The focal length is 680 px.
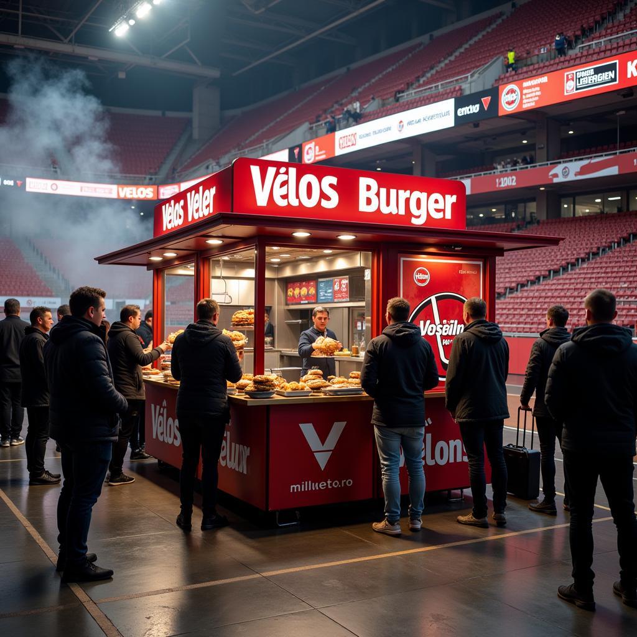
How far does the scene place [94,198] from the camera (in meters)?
32.5

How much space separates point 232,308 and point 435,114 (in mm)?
14155

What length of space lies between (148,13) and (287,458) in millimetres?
23762

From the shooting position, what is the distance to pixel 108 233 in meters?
32.5

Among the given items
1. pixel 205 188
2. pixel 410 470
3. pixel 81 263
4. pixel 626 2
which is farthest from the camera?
pixel 81 263

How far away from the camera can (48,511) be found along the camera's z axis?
18.3ft

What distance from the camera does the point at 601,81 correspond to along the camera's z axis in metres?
16.4

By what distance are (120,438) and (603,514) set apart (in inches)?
173

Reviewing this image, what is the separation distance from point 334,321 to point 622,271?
11120 millimetres

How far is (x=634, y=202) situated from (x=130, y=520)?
66.5ft

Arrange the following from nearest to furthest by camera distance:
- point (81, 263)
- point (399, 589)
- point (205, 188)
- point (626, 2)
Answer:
point (399, 589), point (205, 188), point (626, 2), point (81, 263)

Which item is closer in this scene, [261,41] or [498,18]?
[498,18]

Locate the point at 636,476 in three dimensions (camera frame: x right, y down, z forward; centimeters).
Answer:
(332, 165, 710)

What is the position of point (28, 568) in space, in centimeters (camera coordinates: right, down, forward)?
(-181, 156, 425)

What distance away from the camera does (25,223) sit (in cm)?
3142

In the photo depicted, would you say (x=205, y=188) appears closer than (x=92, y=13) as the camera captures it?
Yes

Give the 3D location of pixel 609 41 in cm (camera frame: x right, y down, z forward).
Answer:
(785, -746, 1833)

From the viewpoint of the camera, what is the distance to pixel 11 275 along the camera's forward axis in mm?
28562

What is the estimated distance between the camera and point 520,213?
24.2 meters

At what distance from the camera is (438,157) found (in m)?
27.2

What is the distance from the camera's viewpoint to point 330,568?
4.29 metres

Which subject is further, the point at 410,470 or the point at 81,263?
the point at 81,263

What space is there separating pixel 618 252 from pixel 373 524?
49.0 ft
